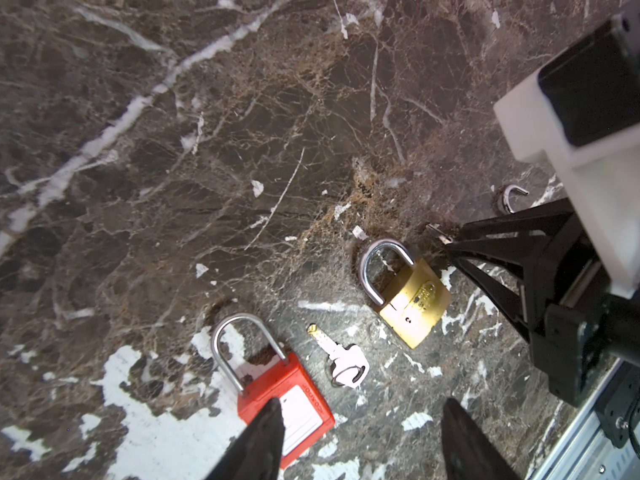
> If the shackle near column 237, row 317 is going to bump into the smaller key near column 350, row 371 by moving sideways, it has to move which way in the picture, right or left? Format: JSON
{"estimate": "right"}
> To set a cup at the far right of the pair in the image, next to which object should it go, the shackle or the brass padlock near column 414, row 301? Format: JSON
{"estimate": "the brass padlock"}
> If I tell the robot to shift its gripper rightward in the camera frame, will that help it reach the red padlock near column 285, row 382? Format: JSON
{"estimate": "no"}
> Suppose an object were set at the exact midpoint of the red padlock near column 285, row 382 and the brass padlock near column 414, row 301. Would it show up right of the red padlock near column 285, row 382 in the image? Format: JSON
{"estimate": "yes"}
